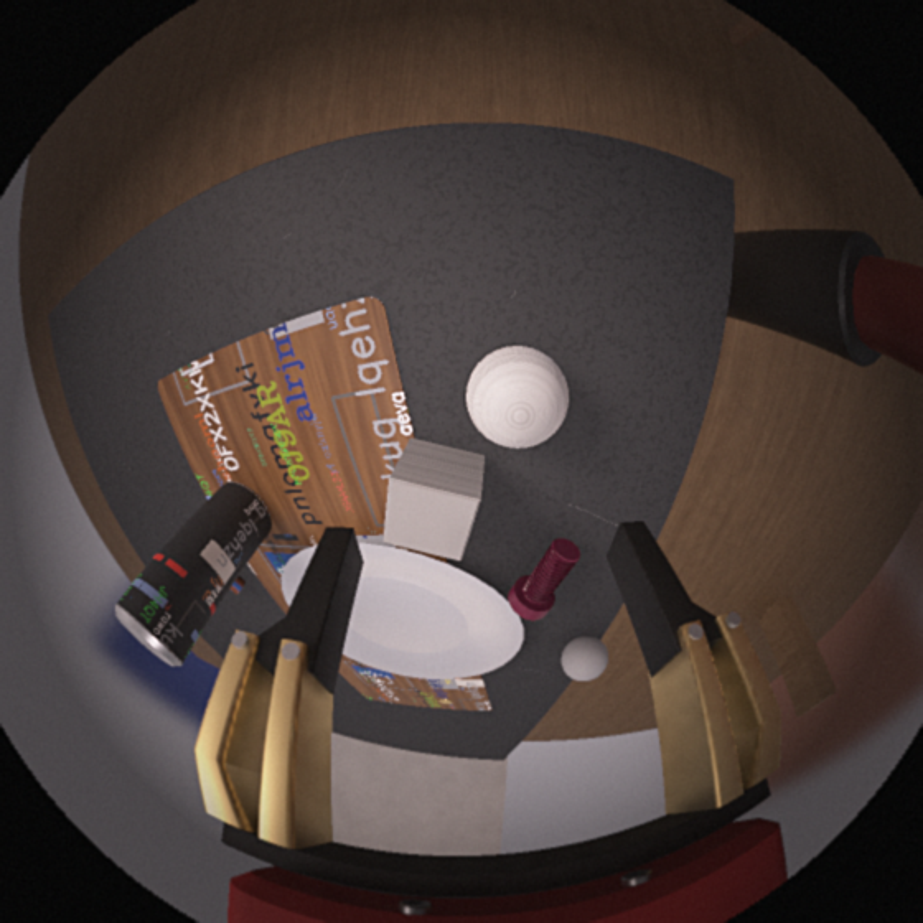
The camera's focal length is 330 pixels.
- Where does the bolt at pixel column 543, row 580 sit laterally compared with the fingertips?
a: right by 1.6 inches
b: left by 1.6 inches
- a
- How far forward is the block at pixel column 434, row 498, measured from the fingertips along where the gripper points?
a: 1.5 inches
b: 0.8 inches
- a
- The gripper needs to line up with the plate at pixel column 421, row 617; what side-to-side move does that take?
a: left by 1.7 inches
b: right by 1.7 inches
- a
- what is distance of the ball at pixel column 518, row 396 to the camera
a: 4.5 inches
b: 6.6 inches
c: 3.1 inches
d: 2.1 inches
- a
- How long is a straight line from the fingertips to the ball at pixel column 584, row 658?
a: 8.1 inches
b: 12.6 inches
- a
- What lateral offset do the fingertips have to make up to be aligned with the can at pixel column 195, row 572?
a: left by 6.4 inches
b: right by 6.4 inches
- a
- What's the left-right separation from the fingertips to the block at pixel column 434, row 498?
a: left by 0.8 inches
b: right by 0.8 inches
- a
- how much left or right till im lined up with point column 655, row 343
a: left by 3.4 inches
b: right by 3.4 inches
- b
